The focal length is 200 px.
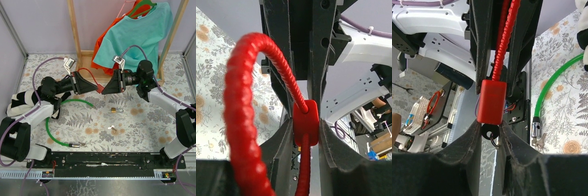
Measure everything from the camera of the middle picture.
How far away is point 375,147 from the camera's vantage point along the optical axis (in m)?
3.94

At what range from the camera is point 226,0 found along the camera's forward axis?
0.70 m

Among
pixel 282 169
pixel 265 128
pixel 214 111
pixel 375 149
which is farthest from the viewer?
pixel 375 149

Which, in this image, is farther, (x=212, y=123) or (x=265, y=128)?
(x=265, y=128)

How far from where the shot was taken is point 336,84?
2.927 ft

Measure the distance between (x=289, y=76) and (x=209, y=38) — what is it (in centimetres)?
60.6

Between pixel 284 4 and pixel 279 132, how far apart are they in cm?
11.1

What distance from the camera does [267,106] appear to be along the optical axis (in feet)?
2.16

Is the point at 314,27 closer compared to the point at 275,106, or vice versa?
the point at 314,27

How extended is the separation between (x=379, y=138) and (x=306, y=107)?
4326mm

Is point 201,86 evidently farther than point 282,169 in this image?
Yes

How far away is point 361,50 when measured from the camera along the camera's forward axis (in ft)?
1.12

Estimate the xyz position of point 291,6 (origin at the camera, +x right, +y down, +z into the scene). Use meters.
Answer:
(-0.002, -0.083, 0.178)

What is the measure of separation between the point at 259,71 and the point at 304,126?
0.63 m

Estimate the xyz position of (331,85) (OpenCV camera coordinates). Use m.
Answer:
(0.176, -0.056, 0.896)

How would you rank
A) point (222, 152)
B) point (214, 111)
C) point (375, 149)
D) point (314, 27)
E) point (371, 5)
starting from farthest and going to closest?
point (375, 149) → point (371, 5) → point (214, 111) → point (222, 152) → point (314, 27)

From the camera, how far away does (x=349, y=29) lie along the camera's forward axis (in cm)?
33.8

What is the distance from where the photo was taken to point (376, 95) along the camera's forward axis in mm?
478

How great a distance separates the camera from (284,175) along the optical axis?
83 mm

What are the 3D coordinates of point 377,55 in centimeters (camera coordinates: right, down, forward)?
(16.0, -8.2, 36.4)

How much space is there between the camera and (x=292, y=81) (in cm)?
10.3

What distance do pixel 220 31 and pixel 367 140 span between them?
151.77 inches

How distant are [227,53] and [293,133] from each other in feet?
1.92
